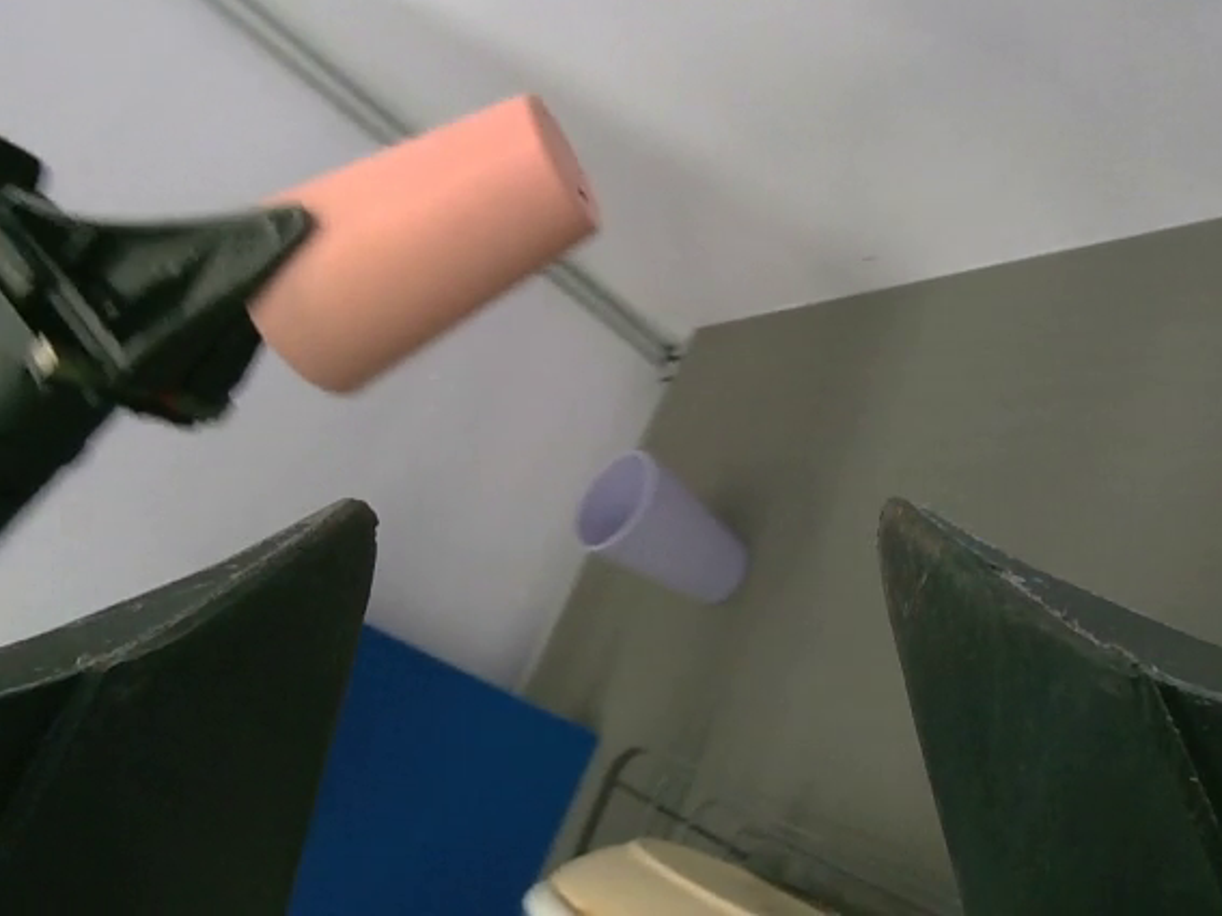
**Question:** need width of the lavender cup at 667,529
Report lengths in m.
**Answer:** 0.073 m

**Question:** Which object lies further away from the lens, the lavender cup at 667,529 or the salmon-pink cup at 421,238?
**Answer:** The lavender cup

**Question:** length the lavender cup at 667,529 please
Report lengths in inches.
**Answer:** 5.6 in

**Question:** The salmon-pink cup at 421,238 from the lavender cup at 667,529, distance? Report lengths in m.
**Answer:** 0.368 m

